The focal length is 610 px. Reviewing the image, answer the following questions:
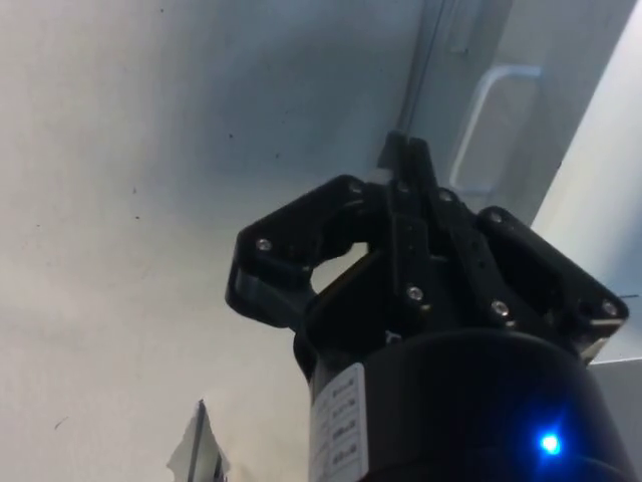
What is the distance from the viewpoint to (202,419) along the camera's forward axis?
0.706m

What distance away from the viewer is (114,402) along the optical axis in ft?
1.964

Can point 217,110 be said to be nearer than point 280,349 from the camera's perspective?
Yes

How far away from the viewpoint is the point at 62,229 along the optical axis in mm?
447

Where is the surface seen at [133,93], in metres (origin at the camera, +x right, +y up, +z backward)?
(-0.128, 0.107, -0.417)

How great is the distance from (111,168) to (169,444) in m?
0.381

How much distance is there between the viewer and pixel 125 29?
388 mm

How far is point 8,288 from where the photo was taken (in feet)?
1.477

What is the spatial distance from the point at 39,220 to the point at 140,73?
12.6cm

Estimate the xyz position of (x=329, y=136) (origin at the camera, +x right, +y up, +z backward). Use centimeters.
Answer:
(0.6, 10.5, -55.4)

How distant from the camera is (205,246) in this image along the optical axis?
545mm

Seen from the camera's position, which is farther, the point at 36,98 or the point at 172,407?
the point at 172,407

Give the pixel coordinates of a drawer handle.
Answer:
[472,119]

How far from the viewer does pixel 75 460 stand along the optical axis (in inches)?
24.29

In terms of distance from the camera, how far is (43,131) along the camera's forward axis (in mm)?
396

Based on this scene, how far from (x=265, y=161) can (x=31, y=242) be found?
7.65 inches

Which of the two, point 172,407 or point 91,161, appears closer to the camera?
point 91,161

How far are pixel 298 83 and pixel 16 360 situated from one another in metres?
0.319
